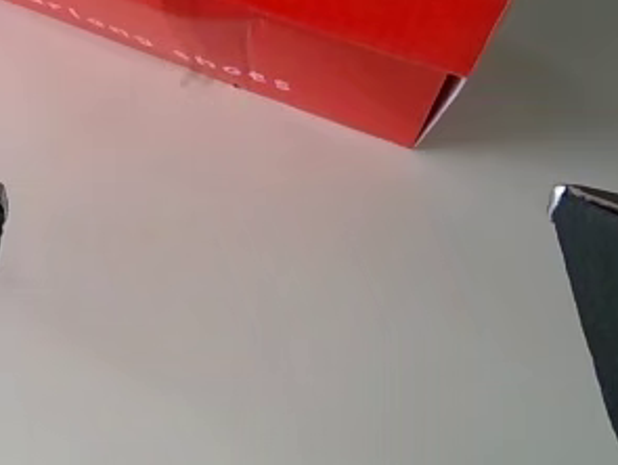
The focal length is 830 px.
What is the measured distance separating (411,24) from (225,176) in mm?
83

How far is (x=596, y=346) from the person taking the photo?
0.322ft

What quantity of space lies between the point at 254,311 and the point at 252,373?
0.02 metres

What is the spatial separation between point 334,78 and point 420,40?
44mm

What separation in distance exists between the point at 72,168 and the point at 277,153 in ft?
0.21

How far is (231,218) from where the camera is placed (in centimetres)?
24.7

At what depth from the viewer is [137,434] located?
0.22 m

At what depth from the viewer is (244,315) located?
238 millimetres

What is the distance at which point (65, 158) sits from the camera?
0.25m

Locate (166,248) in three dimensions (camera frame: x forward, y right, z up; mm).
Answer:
(243, -42, -5)

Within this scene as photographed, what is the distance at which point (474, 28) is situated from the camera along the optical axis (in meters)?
0.19

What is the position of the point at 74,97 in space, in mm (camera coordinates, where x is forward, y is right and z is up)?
(255, -75, 43)

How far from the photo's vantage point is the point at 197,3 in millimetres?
222

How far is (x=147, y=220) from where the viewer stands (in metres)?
0.24

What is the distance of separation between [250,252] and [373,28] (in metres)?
0.08

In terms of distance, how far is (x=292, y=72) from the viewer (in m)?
0.24

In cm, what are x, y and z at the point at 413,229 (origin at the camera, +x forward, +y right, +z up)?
(25.1, 3.1, 0.1)
